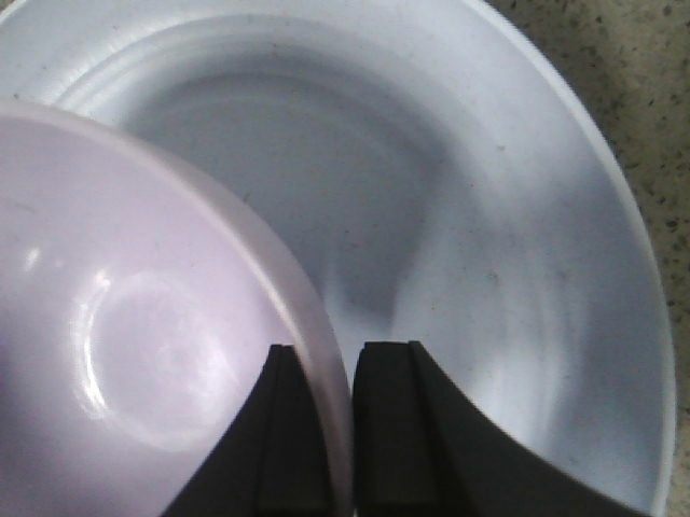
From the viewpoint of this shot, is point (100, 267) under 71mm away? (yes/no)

no

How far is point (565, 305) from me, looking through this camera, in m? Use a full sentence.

The range from the camera to point (565, 305) is 0.131m.

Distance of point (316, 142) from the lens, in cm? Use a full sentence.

From where the picture was taken, point (316, 142) is about 15.2cm away.

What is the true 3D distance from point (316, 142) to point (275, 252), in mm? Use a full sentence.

In the real scene, point (316, 142) and point (275, 252) are separated by 65mm, point to point.

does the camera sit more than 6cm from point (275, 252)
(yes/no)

yes

